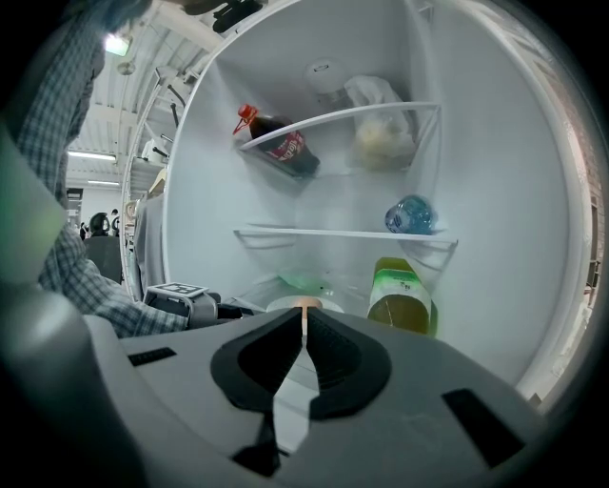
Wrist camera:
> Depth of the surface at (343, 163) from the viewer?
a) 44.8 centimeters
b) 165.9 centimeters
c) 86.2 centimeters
a
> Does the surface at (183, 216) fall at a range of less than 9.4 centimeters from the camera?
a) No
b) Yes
a
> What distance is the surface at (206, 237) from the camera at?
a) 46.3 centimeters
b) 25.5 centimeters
b
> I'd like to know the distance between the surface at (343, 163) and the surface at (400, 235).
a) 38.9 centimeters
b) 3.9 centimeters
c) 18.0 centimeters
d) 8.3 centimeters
a
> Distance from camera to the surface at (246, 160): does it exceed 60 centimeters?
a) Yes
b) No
b
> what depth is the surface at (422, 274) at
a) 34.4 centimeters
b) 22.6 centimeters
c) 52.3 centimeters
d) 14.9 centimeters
b
